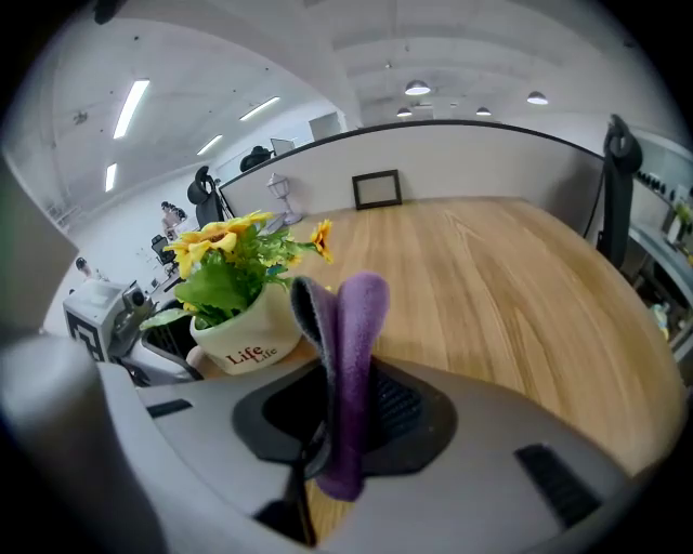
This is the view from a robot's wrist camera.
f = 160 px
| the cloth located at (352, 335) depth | 9.1 cm. |
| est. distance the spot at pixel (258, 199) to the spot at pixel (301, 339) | 65.6 cm. |
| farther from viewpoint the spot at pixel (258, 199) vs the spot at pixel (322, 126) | The spot at pixel (322, 126). |
